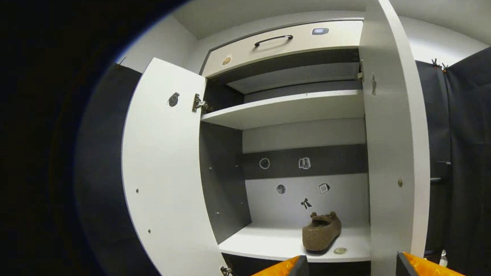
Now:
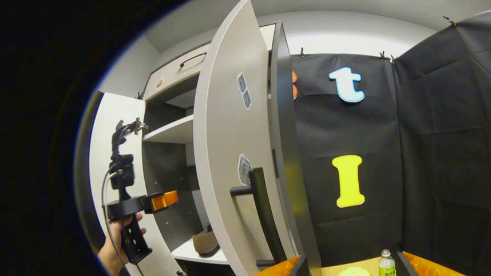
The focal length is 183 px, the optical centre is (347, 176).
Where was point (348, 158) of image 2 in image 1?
hidden
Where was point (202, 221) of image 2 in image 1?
[253, 213]
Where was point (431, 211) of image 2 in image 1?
[475, 218]
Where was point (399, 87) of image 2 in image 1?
[451, 96]
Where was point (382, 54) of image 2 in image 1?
[434, 61]
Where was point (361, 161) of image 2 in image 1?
hidden
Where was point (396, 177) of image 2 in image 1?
[445, 183]
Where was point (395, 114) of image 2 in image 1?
[447, 122]
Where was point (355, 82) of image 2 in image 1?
hidden
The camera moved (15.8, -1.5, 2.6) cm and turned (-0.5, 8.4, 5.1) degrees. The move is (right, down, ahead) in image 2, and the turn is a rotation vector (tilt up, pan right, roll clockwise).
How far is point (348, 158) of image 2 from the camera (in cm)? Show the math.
Same point in image 1: hidden, so can't triangulate
Depth by eye ≈ 101.7 cm
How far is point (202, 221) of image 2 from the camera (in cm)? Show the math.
Same point in image 1: (253, 213)
Lens distortion: too large to triangulate
Depth by eye ≈ 61.1 cm
